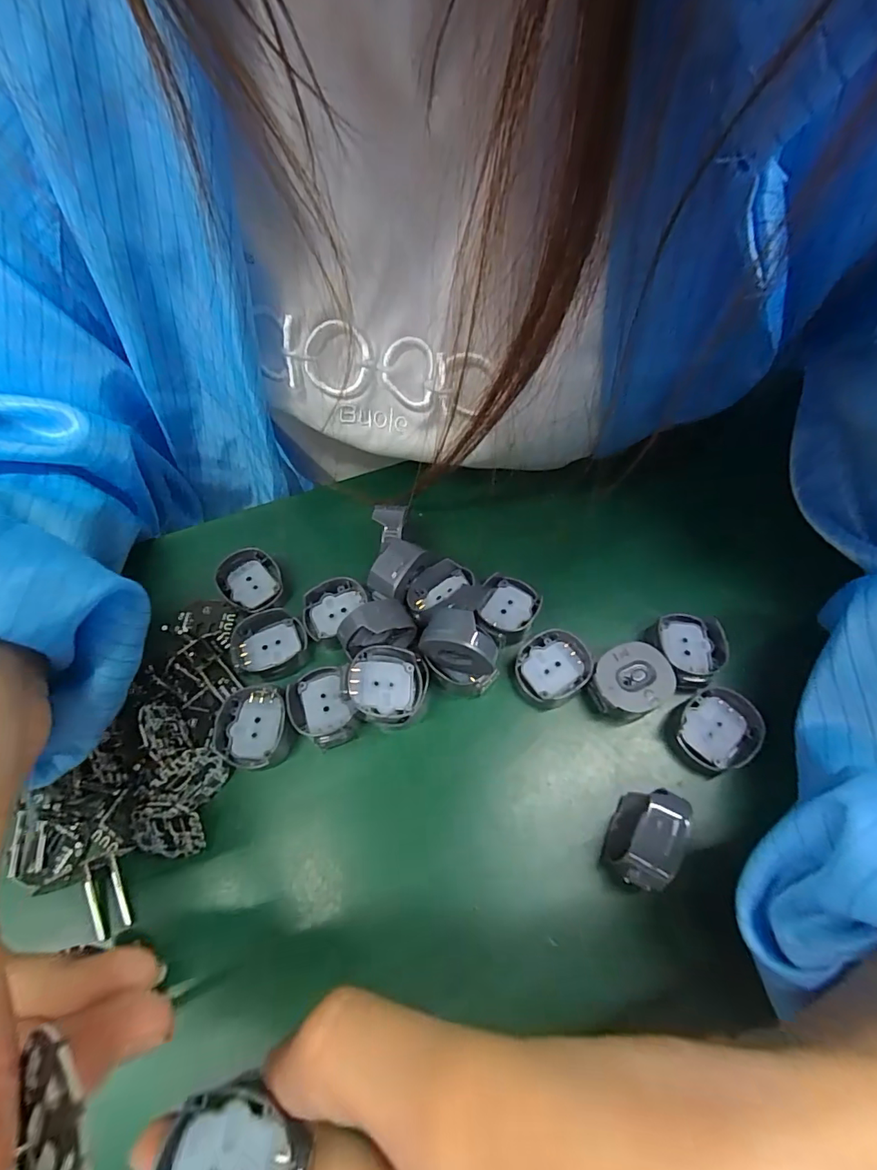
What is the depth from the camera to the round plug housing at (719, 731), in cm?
16.9
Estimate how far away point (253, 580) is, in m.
0.200
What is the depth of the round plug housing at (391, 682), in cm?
17.5
